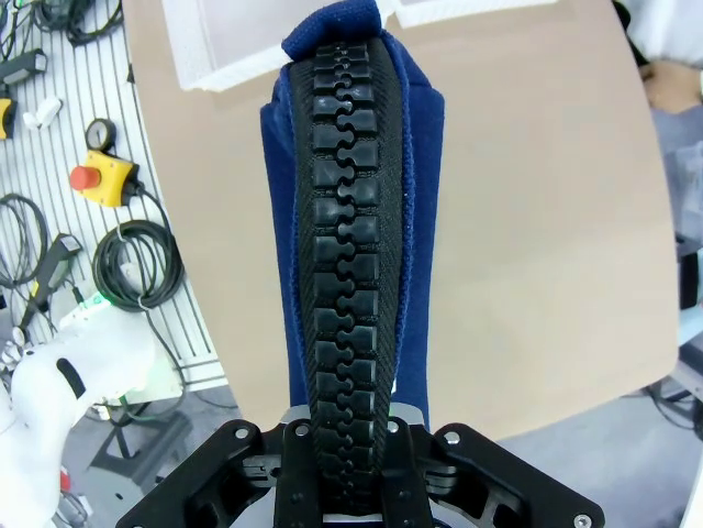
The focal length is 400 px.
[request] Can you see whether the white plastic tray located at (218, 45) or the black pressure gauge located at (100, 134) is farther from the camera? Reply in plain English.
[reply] The black pressure gauge is farther.
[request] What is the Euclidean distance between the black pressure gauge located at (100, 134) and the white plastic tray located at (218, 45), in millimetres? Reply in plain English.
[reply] 302 mm
